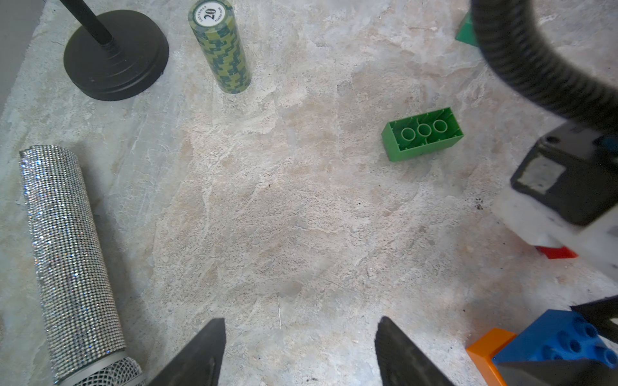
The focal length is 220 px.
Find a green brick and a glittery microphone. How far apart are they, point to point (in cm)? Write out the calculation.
Green brick: at (415, 135), depth ≈ 20.3 cm
Glittery microphone: at (88, 358), depth ≈ 14.1 cm
Difference across the image ≈ 29.1 cm
Depth difference = 20.3 - 14.1 = 6.2 cm
Distance = √(difference across the image² + depth difference²) = √(29.1² + 6.2²) = 29.8 cm
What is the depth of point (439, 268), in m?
0.19
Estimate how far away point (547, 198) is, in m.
0.09
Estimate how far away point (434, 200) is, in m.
0.20
